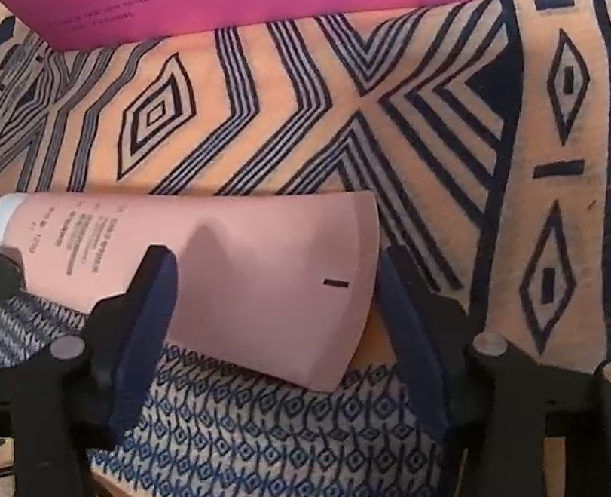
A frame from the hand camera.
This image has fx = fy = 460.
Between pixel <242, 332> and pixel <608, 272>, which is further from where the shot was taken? pixel <242, 332>
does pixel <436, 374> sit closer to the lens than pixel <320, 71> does yes
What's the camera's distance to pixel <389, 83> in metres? 0.155 metres
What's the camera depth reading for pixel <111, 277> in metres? 0.141 metres
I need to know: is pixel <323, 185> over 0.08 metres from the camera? yes
